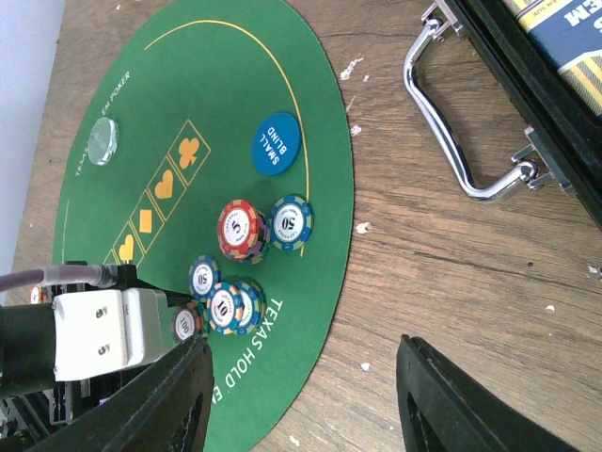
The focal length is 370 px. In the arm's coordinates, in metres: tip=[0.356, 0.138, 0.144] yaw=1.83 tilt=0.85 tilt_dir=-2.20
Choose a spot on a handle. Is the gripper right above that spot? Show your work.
Handle: pixel (511, 183)
Where the gripper would land: (445, 326)
Offset right in the image ~ 0.040 m
Offset up in the image ~ 0.068 m
Image right, in the arm's axes = (cos(yaw), sin(yaw)) = (cos(1.83), sin(1.83)) = (-0.256, 0.967)
Image up, in the arm's axes = (-sin(yaw), cos(yaw)) = (-0.967, -0.256)
Move = offset right * image right + offset up * image up = 0.040 * (-0.256, 0.967) + 0.068 * (-0.967, -0.256) = (-0.076, 0.021) m
Goal = tip + move = (0.356, 0.138) + (-0.076, 0.021) = (0.280, 0.159) m
Length of the move = sqrt((-0.076)**2 + 0.021**2) = 0.079 m
Lined up (within 0.02 m)? 0.079 >= 0.02, so no
